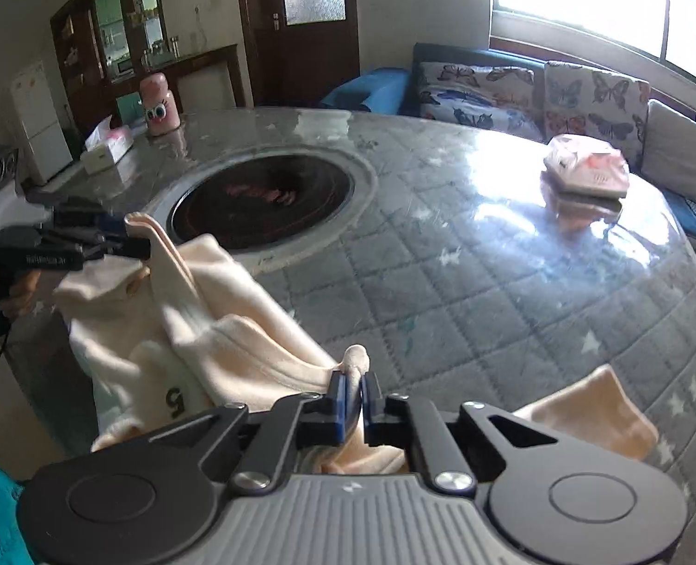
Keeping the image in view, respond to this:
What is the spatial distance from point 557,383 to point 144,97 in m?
0.921

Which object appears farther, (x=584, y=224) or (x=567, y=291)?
(x=584, y=224)

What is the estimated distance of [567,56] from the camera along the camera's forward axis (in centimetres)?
155.0

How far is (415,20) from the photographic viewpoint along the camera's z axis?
1547mm

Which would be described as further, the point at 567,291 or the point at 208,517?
the point at 567,291

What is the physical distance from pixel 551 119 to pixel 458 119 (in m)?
0.531

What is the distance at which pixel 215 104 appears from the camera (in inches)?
91.51

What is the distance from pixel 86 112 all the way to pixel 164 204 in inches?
176.22

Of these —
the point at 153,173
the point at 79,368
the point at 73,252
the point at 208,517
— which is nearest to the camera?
the point at 208,517

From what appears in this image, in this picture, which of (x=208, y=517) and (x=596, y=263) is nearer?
(x=208, y=517)

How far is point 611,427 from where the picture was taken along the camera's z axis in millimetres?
146

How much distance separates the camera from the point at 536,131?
4.572 ft

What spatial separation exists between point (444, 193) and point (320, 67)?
7.517 ft

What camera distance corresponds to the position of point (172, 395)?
18.6 cm

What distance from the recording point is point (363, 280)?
287 mm

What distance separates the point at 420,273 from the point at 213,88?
2.690 m

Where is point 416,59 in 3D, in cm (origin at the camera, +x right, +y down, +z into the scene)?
(38.3, -127.0, 162.0)

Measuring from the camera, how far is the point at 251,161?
493mm

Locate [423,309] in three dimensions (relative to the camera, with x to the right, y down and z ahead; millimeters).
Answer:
(58, 21, 260)

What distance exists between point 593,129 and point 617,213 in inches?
57.24

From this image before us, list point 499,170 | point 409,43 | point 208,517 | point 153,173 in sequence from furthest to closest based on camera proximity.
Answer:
point 409,43, point 153,173, point 499,170, point 208,517

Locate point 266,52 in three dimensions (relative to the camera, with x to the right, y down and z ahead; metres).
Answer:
(-0.626, -1.775, 2.155)

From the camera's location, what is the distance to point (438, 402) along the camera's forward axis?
0.203 m
